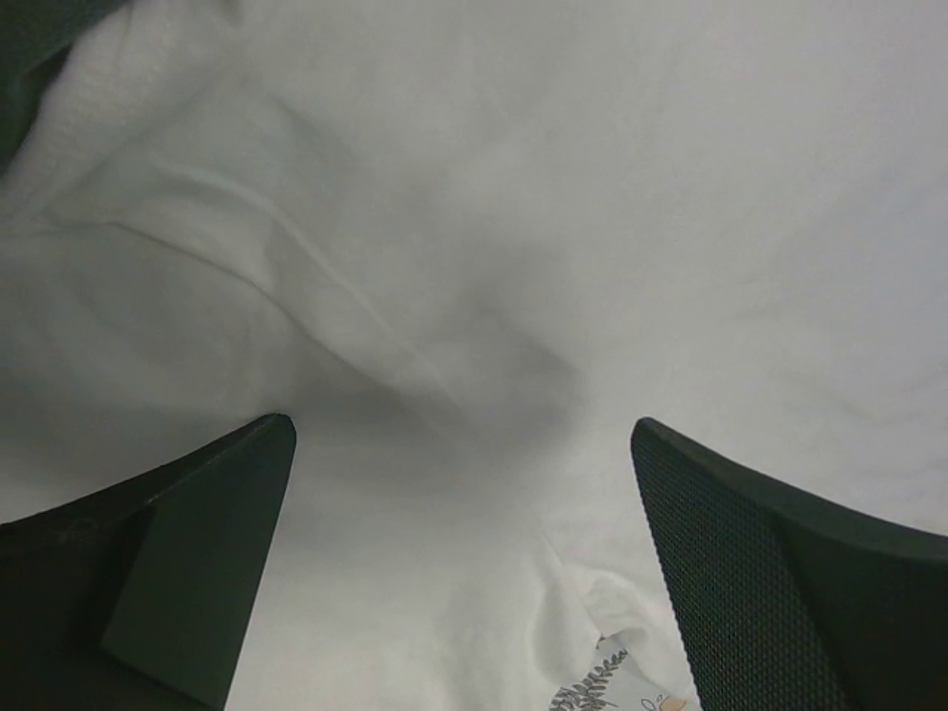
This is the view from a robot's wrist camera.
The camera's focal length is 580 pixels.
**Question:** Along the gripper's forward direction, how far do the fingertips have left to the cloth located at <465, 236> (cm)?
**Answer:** 3.6

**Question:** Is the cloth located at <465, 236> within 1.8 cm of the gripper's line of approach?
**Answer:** No.

